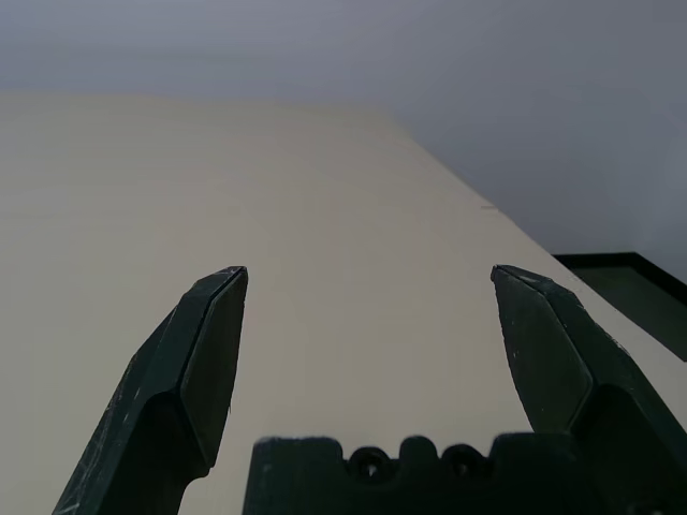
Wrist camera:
- farther-by pixel 388,240 vs pixel 258,262: 49 mm
